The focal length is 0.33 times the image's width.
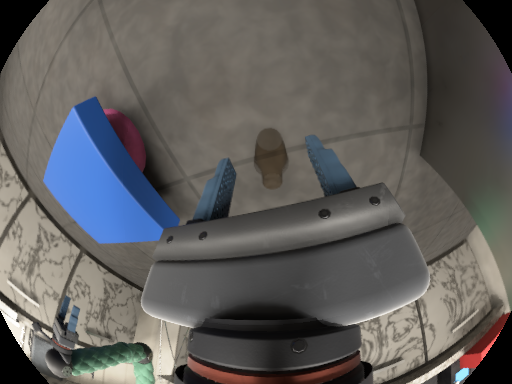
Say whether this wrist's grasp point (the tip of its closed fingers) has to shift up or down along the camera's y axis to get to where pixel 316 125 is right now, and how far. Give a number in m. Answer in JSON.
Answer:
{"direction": "up", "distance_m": 0.081}

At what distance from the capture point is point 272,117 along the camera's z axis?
0.26 meters

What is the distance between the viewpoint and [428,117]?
0.20 metres

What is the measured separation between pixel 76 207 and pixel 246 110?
0.46 metres

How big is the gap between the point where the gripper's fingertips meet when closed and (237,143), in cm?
16.0

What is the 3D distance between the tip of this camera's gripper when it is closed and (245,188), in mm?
217

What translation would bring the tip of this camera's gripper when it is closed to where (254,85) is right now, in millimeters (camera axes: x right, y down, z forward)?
(-14, -130, 75)

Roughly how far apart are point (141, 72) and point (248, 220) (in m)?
0.32

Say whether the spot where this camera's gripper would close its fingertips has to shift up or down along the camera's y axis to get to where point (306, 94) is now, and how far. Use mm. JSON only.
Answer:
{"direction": "up", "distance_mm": 121}

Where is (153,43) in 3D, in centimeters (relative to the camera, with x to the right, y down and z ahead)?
(-16.6, -24.0, 16.3)

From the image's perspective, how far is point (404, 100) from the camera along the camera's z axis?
200 millimetres

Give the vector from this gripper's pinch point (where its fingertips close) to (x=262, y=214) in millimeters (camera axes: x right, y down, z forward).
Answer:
(-9, 41, -81)

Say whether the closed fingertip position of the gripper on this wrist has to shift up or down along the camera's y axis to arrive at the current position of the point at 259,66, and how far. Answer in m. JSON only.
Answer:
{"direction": "up", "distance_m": 0.153}

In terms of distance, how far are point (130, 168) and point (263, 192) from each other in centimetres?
26.5

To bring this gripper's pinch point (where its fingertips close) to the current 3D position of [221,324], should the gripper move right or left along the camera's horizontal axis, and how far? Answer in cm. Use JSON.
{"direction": "left", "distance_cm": 2.1}

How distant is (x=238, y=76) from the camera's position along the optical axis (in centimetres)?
21.5

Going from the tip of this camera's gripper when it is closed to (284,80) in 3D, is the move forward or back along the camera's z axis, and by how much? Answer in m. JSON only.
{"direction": "forward", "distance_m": 0.067}

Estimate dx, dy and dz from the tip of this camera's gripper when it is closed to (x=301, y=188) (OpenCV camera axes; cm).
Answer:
(8.6, 2.5, 20.7)

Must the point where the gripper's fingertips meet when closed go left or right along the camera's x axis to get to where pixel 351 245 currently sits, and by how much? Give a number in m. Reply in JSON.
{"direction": "right", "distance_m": 0.018}

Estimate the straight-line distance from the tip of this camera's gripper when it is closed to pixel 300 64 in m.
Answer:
0.17
